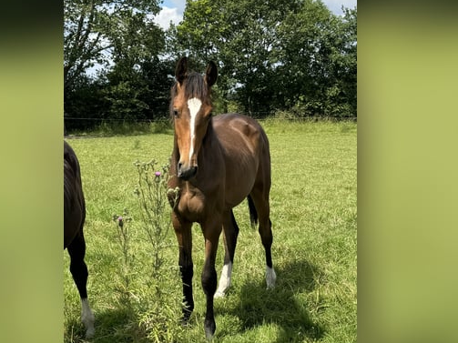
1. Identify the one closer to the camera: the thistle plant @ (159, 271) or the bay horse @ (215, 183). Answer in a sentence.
Out of the thistle plant @ (159, 271) and the bay horse @ (215, 183), closest to the camera is the thistle plant.
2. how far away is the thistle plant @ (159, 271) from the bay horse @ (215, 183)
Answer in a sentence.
The straight-line distance between the bay horse @ (215, 183) and the thistle plant @ (159, 271) is 74 cm.
